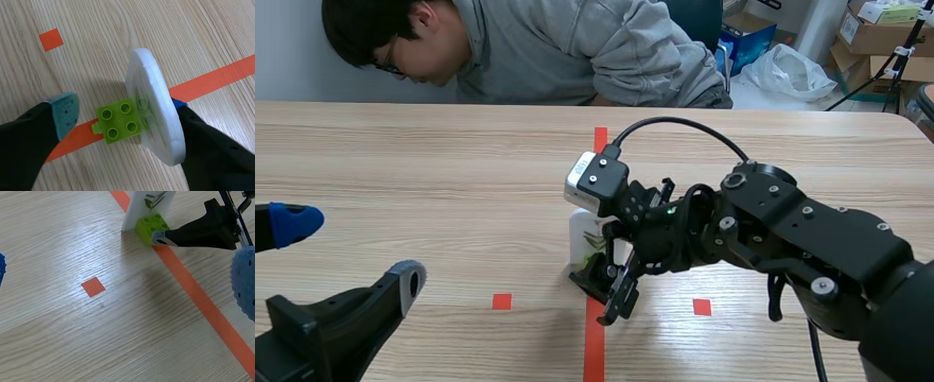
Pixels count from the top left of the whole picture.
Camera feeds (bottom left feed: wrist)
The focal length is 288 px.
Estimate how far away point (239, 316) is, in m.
0.310
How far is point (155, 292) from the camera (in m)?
0.320
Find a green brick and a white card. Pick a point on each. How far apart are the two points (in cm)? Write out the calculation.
Green brick: at (153, 228), depth ≈ 34.8 cm
White card: at (155, 197), depth ≈ 32.8 cm
Difference in the image plane ≈ 3.4 cm
Depth difference = 34.8 - 32.8 = 2.0 cm
Straight-line distance = √(difference in the image plane² + depth difference²) = √(3.4² + 2.0²) = 3.9 cm
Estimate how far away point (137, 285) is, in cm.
32.3
